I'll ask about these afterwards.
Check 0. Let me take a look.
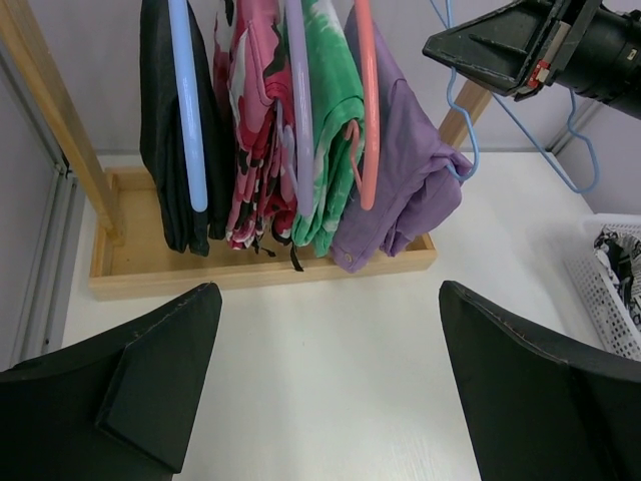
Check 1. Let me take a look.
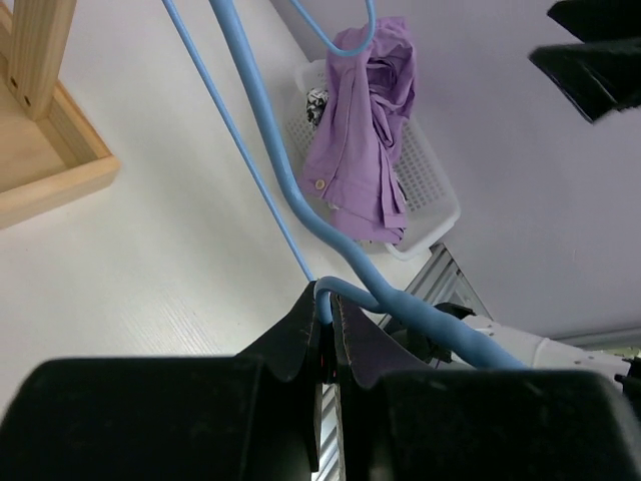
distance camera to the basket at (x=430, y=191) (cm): 78
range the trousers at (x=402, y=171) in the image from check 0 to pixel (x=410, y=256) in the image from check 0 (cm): 32
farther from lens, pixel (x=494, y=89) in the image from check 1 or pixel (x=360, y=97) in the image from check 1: pixel (x=494, y=89) in the image from check 1
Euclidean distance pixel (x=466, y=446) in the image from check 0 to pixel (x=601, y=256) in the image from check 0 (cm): 40
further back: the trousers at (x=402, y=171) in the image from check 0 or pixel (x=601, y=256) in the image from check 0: pixel (x=601, y=256) in the image from check 0
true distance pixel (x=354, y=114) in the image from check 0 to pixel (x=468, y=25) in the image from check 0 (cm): 11
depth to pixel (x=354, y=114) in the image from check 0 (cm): 35
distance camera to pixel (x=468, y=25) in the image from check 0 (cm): 31
